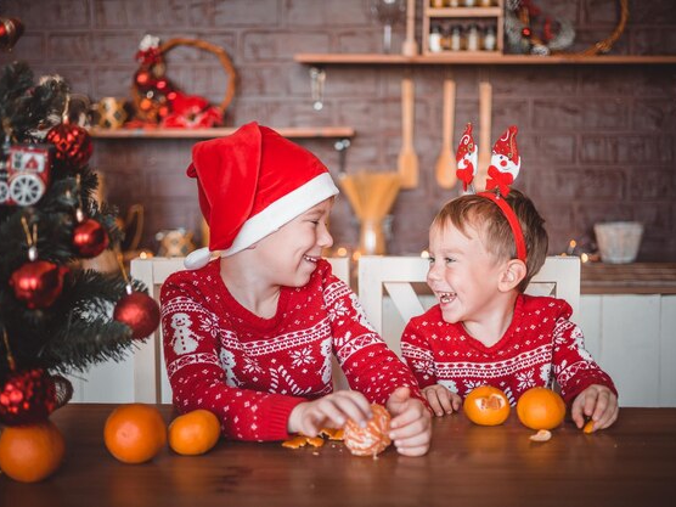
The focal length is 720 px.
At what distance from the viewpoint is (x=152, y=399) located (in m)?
1.30

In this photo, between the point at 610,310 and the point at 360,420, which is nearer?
the point at 360,420

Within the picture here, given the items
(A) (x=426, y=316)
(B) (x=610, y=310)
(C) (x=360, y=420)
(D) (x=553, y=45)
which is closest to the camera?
(C) (x=360, y=420)

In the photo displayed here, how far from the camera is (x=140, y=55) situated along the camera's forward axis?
8.19 feet

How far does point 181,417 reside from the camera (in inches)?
34.0

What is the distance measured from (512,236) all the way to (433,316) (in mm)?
211

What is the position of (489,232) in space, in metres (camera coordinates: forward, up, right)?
(1.28, 0.04, 0.27)

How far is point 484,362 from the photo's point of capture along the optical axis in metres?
1.31

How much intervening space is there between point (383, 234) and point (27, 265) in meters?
1.84

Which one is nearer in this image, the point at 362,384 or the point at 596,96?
the point at 362,384

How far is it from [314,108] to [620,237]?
114 centimetres

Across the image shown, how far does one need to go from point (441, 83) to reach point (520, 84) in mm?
280

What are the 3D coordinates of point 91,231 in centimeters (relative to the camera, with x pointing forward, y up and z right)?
(74, 2, -25)

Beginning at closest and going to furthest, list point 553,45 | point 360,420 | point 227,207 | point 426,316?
point 360,420
point 227,207
point 426,316
point 553,45

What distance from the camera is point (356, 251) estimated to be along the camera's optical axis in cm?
251

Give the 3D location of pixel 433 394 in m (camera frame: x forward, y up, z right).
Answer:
(1.06, -0.21, 0.14)

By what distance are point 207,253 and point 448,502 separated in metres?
0.63

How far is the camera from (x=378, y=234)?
2.44 m

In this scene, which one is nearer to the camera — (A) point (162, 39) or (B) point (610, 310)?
(B) point (610, 310)

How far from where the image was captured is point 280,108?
2.57m

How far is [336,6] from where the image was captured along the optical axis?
2.53 m

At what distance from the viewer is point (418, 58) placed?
7.89 feet

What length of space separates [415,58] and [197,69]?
777 millimetres
